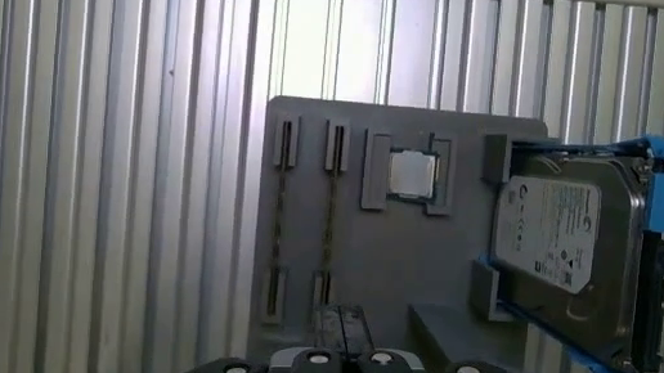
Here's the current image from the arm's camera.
Width across the square processor chip at (411, 174), please.
around 1.2 in
Which one is more in the foreground, the ram at (330, 221) or the silver hard drive at (565, 248)?
the silver hard drive
How far does the square processor chip at (411, 174) lie from the point of view of this shot?
around 14.2 in
Work out how far the grey holder tray at (404, 274) is from the camera's viewpoint.
around 14.6 in
